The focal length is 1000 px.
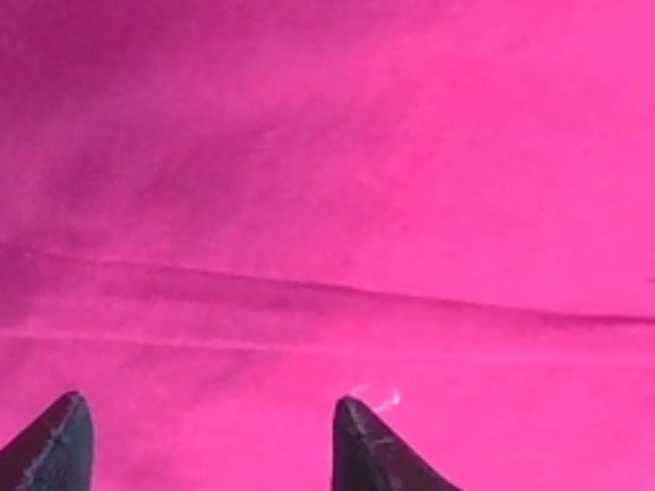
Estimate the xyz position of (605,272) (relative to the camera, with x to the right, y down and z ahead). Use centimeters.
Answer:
(5.8, 0.6, 21.9)

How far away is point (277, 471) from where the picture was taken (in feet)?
0.69

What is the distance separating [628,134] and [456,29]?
0.05 m

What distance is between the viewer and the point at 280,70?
159 millimetres

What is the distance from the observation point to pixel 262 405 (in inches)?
7.77

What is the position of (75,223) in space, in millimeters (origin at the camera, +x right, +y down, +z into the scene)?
(-41, -4, 159)

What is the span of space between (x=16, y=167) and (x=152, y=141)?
0.85 inches

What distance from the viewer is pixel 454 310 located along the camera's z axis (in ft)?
0.68

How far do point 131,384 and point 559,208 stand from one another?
91 millimetres

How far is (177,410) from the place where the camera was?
0.620 ft

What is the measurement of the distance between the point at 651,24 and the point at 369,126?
54 millimetres

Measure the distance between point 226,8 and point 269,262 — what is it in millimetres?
49

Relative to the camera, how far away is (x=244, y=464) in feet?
0.67

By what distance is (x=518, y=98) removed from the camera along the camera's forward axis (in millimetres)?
184

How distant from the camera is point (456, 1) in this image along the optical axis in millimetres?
161

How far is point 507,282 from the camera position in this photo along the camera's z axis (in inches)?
8.23

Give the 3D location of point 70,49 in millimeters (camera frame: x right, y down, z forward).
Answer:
(-37, -28, 143)
